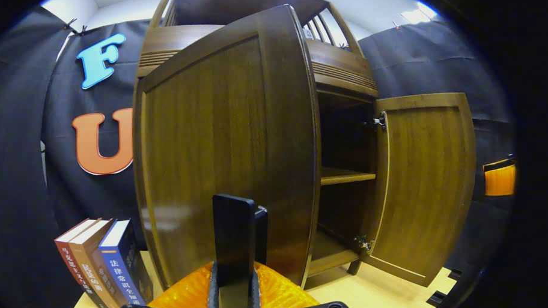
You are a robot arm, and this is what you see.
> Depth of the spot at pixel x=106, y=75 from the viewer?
Maybe 20.5 in.
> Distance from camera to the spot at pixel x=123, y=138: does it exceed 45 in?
no
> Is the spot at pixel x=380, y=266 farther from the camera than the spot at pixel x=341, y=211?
no
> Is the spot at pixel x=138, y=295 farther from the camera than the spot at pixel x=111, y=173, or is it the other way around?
The spot at pixel x=111, y=173 is further.
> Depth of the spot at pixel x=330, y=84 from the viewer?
It's roughly 14.7 in from the lens.
